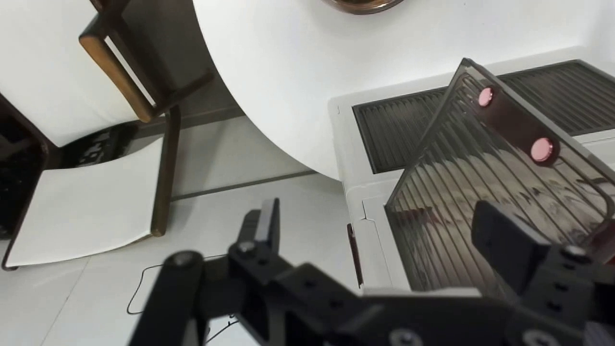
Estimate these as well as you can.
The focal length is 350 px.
[INFO] viewer distance to the spot at (100, 27): 79 cm
[INFO] straight-line distance the spot at (100, 27) to the spot at (48, 301): 69 cm
[INFO] the spot at (270, 229)–the spot at (138, 138) distance: 137 cm
[INFO] distance from camera to the spot at (138, 138): 133 cm
[INFO] lens-to-spot at (589, 114) distance: 49 cm
[INFO] depth of the spot at (48, 301): 90 cm
[INFO] range the spot at (416, 239) to the spot at (589, 114): 33 cm
[INFO] the spot at (219, 119) distance from lens: 138 cm
